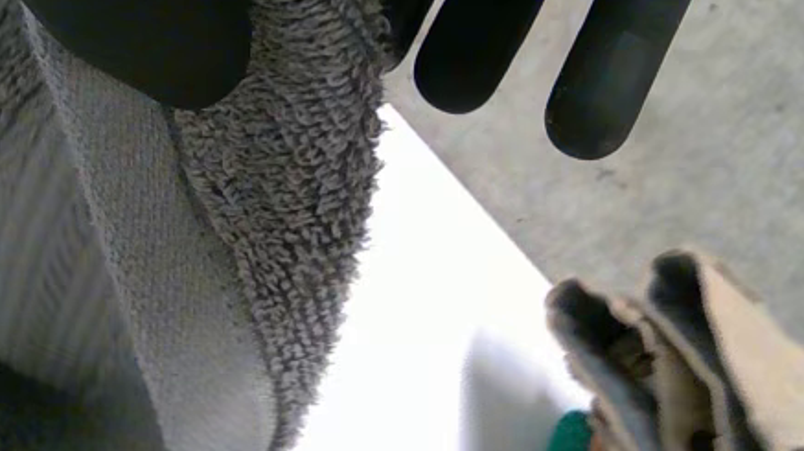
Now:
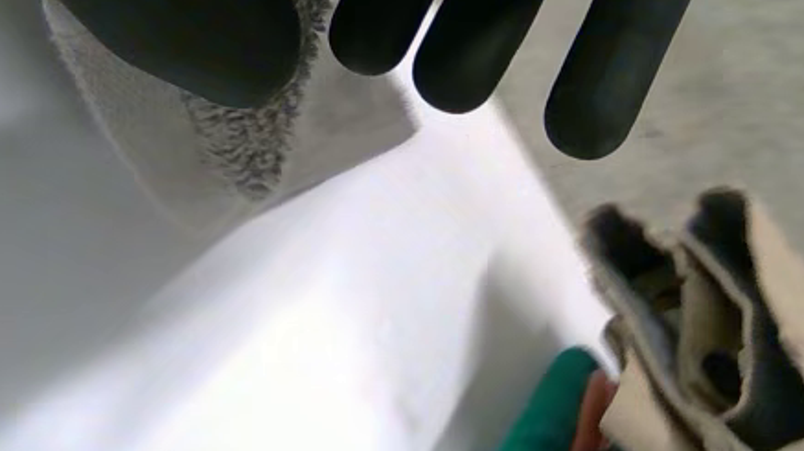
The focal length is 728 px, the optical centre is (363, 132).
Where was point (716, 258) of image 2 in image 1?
[679, 330]
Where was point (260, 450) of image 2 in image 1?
out of view
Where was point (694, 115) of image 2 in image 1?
[640, 148]
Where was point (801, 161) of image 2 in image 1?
[750, 174]
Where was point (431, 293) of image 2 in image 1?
[416, 401]
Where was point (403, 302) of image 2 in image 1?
[389, 422]
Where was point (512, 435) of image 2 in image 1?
out of view
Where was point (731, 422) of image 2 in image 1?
out of view
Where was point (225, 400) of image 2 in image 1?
out of view
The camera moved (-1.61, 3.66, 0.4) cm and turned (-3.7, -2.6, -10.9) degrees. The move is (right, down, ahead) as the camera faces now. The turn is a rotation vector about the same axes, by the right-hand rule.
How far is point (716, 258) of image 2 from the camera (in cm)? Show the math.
Match in image 1: (679, 330)
Lens distortion: small
Without the rotation = (679, 330) rotated by (3.7, 2.6, 10.9) degrees = (674, 343)
Disparity in y = 343 - 258 = 85 px
Pixels from centre = 343 - 132 = 211 px
Depth = (focal length * move down - pixels from centre * move ahead) / disparity = (728 * 3.66 - 211 * 0.4) / 85 = (2664.48 - 84.4) / 85 = 2580.08 / 85 = 30.4 cm
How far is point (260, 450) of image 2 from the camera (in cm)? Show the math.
Match in image 1: out of view, so can't triangulate
Depth by eye ≈ 24.9 cm
